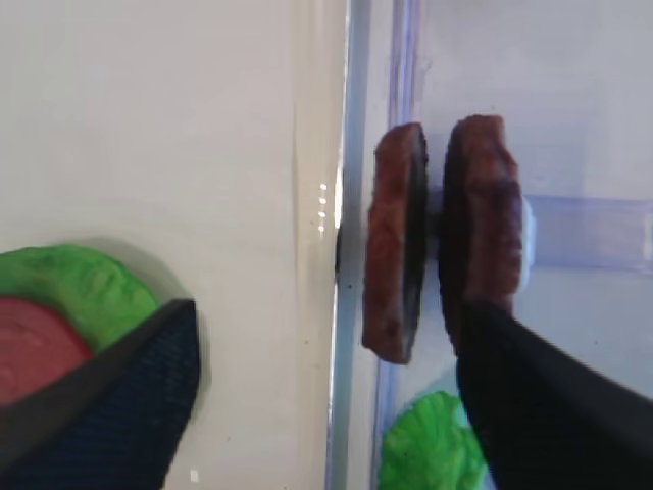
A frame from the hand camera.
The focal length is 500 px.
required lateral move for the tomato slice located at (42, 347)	left
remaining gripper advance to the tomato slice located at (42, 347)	0.09 metres
